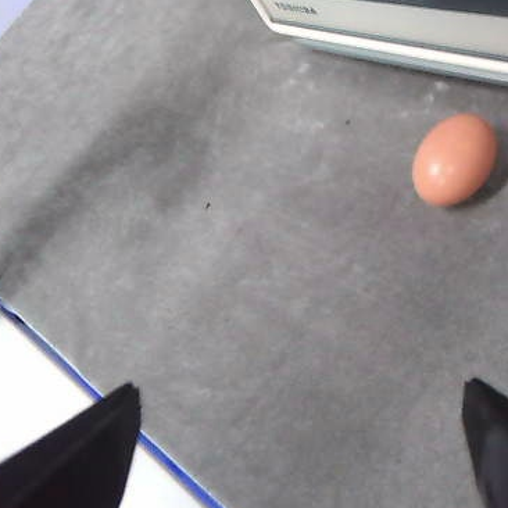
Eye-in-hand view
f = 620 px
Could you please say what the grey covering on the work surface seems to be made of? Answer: It seems to be made of a felt-like fabric.
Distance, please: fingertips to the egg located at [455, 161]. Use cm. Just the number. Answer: 26
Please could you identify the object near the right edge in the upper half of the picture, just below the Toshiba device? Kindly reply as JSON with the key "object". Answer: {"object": "egg"}
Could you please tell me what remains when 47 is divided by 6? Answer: A remainder of 5
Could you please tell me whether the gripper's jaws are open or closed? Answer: Open
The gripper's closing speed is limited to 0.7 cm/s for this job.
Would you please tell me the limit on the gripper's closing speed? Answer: The gripper's closing speed is limited to 0.7 cm/s.
